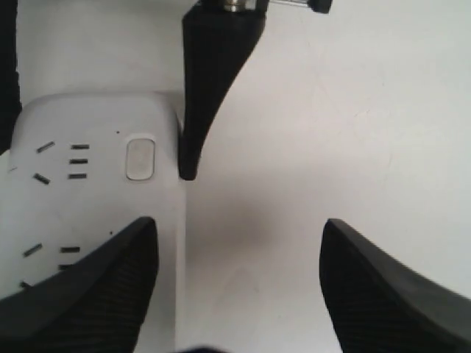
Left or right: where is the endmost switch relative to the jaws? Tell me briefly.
Left, no doubt.
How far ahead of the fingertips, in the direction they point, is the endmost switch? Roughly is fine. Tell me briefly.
5 centimeters or so.
